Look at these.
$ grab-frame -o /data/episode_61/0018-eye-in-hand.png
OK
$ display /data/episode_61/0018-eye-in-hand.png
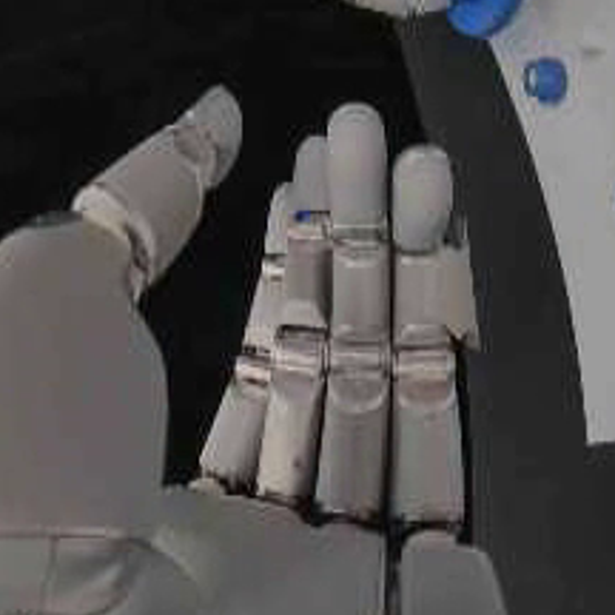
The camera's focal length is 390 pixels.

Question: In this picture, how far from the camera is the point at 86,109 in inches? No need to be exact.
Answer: 27 inches

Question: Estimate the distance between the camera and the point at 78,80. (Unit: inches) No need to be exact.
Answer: 28 inches

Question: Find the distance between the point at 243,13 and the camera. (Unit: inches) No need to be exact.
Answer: 29 inches

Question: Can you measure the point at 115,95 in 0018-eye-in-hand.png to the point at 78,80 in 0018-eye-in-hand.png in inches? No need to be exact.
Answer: 5 inches

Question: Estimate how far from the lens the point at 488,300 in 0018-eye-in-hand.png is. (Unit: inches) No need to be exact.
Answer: 13 inches

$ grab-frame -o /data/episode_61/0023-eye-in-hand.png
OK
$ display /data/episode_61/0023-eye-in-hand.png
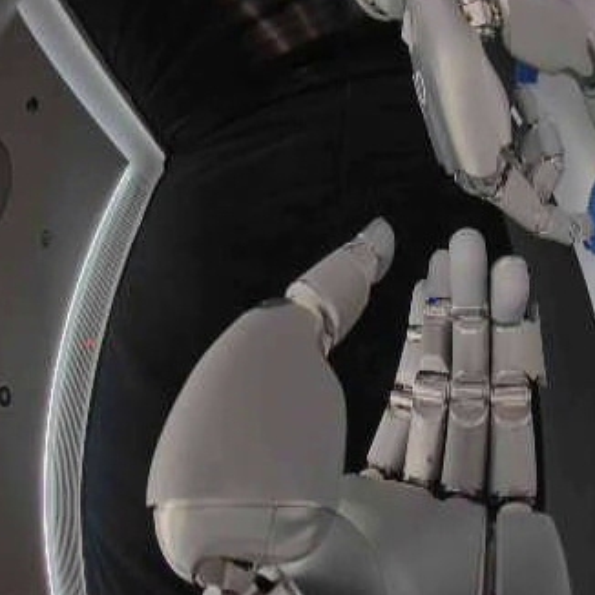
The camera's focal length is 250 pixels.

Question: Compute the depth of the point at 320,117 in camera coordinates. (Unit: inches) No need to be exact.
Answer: 45 inches

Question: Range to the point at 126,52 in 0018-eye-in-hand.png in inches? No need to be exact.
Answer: 29 inches

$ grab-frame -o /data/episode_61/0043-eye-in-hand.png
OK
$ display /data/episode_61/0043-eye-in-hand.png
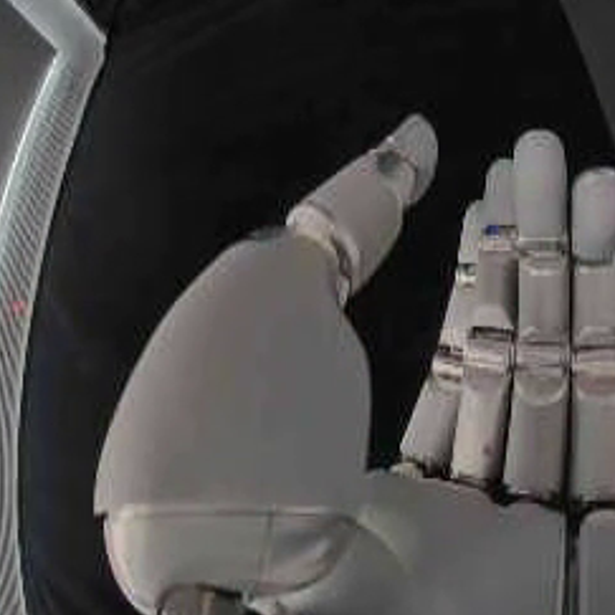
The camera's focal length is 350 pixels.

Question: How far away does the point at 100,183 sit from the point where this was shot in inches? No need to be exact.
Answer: 52 inches

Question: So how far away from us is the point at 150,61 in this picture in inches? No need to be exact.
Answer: 54 inches

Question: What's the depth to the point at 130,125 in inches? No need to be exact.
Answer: 51 inches

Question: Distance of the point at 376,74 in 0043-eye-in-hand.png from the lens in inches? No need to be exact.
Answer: 29 inches

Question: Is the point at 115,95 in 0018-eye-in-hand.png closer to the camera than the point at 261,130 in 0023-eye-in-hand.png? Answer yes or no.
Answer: Yes

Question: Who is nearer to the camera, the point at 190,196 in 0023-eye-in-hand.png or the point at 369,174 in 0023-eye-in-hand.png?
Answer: The point at 369,174 in 0023-eye-in-hand.png

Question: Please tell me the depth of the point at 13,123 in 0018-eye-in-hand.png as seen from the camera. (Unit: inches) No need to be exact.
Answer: 27 inches

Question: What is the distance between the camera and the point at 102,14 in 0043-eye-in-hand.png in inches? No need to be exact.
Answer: 69 inches

